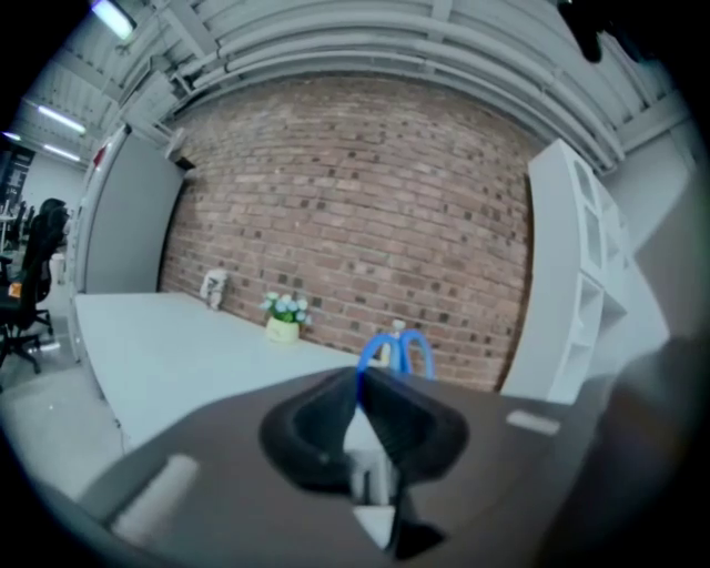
Find the distance between the surface at (475, 203) and the surface at (385, 134). 55.5 centimeters
Find the distance between the surface at (401, 198) and the surface at (464, 211). 29.7 centimeters
Find the distance between the surface at (245, 200) and the surface at (347, 259). 62.4 centimeters
From this vantage point, how far off is the surface at (401, 198)? 66.1 centimeters
what is distance of the surface at (347, 259) to the camera 67.4 centimeters
What's the depth of the surface at (464, 211) in this frame? 64.2 centimeters
Where along the depth axis is the surface at (385, 134), counting from the camera? 66.7 centimeters
